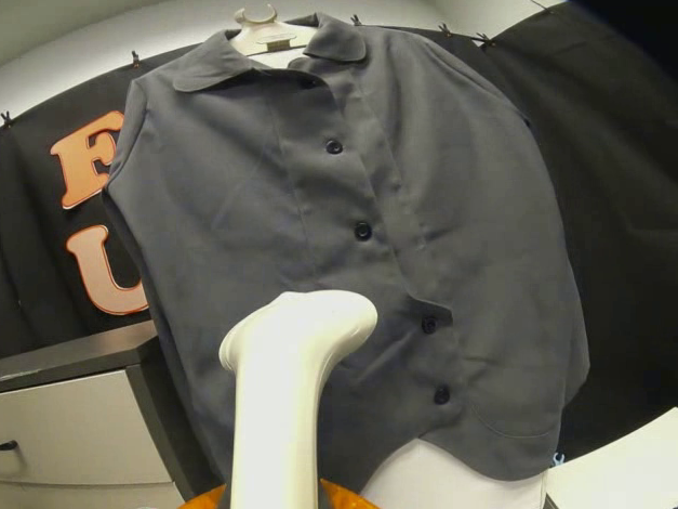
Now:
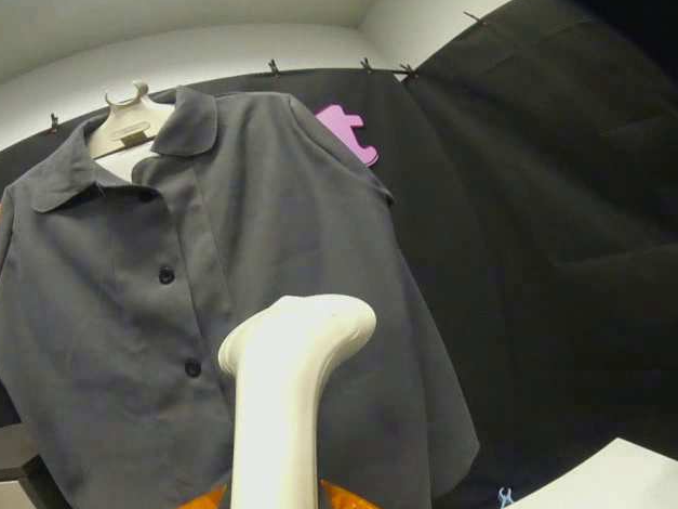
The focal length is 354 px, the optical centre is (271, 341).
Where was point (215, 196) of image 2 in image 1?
[375, 93]
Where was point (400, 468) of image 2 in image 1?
[542, 358]
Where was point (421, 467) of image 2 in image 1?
[557, 360]
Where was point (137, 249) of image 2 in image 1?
[301, 124]
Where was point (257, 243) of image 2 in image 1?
[419, 133]
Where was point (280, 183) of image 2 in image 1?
[431, 92]
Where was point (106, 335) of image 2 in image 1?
[266, 198]
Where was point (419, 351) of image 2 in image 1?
[557, 247]
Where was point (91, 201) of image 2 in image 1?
[244, 85]
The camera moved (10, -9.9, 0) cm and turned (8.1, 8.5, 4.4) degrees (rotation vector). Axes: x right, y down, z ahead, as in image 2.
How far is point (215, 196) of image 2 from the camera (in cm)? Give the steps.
In image 1: (375, 93)
Lens distortion: too large to triangulate
Estimated depth: about 32.8 cm
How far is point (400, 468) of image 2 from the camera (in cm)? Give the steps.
In image 1: (542, 358)
Lens distortion: too large to triangulate
Estimated depth: about 30.7 cm
